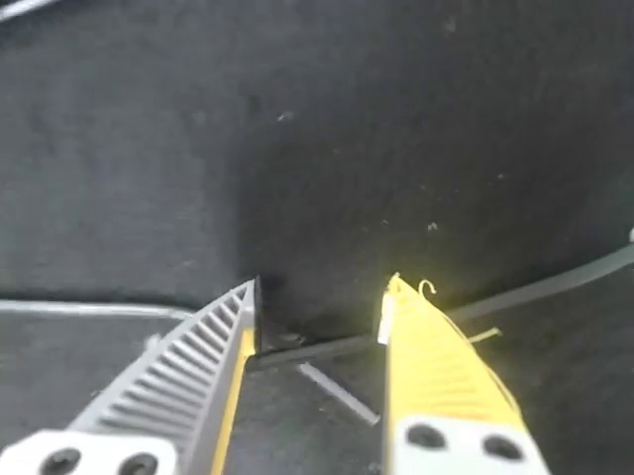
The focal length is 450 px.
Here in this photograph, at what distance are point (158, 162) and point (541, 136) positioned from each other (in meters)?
0.10

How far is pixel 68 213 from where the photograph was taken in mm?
120

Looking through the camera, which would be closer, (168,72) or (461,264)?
(168,72)

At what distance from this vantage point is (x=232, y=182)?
0.388 feet

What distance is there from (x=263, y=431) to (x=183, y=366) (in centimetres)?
7.1

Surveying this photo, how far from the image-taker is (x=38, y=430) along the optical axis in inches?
5.79

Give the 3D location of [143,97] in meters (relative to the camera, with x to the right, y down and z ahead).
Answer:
(-0.039, -0.032, 0.109)

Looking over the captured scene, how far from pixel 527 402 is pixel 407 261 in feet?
0.22

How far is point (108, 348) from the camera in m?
0.14

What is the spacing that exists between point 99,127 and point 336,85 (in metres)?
0.06

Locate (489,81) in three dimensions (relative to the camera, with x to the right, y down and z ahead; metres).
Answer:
(0.045, -0.036, 0.111)

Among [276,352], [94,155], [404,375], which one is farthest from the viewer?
[276,352]

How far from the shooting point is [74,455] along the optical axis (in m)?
0.07

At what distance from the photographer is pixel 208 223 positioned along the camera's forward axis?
12.2cm

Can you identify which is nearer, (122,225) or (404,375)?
(404,375)

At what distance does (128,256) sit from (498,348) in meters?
0.11

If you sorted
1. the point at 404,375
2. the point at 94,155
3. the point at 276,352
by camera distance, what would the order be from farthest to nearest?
the point at 276,352 → the point at 94,155 → the point at 404,375

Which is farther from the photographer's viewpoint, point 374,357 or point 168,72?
point 374,357

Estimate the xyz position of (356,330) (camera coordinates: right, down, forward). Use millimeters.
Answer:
(15, 30, 137)

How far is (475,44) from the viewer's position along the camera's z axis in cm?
10.7

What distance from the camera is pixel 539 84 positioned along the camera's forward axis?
4.38 inches

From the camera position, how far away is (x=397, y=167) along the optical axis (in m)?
0.12

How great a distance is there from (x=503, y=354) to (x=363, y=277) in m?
0.05
